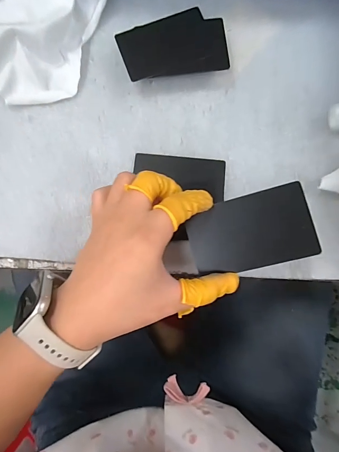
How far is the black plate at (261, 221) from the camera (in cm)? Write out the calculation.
Opposite edges: (190, 250), (311, 217)
True size ~ 9.4 cm
Apparent size = sqrt((311 - 190)**2 + (250 - 217)**2) = 125 px
Focal length ~ 300 px
Distance from the camera = focal length * true size / apparent size = 300 * 9.4 / 125 = 22.6 cm
